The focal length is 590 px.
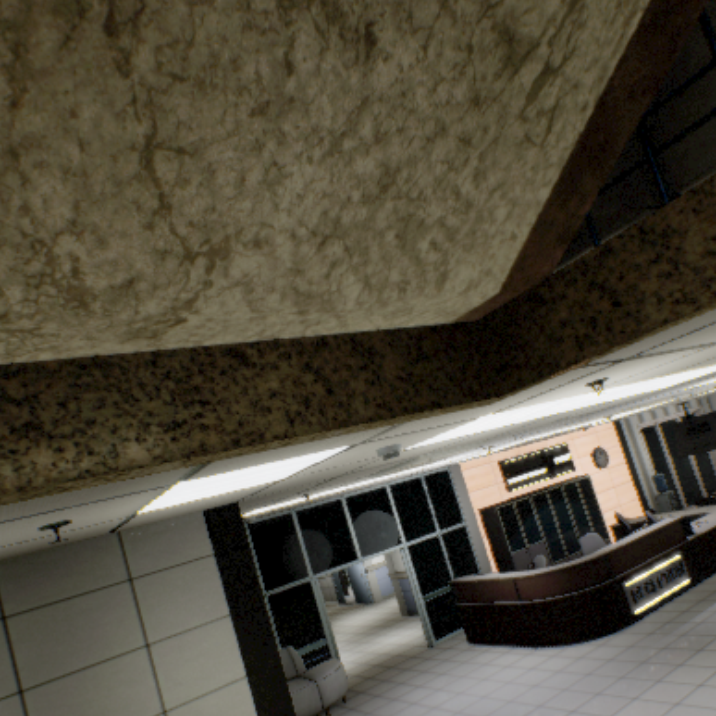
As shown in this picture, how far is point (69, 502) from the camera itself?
221 centimetres

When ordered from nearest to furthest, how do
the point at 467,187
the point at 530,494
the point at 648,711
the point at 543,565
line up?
the point at 467,187, the point at 648,711, the point at 543,565, the point at 530,494

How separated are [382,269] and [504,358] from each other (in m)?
0.73

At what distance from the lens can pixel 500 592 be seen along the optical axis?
9461 mm

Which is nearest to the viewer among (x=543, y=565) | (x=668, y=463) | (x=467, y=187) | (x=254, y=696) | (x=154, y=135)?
(x=154, y=135)

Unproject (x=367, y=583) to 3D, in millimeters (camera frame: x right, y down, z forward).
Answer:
(291, 7082, 17498)

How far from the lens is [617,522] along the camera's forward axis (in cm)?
1459

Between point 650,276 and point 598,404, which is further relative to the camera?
point 598,404

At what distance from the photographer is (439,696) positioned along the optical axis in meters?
7.97

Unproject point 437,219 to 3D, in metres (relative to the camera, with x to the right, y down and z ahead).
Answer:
(0.21, -0.35, 1.66)

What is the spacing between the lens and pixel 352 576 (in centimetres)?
1819

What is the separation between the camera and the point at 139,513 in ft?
11.1

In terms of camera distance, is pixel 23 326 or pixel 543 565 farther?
pixel 543 565

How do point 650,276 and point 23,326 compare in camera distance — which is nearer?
point 23,326

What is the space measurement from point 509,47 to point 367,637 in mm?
13763

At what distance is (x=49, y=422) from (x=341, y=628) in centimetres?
1549

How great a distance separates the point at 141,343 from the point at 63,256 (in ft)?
1.20

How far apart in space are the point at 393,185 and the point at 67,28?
0.74 metres

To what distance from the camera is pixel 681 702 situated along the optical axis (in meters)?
5.83

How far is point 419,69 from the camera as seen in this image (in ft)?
4.45

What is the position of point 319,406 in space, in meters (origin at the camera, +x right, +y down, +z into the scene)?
(-0.12, 0.16, 1.78)

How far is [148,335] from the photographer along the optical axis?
4.87 ft

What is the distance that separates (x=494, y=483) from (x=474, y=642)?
389 centimetres
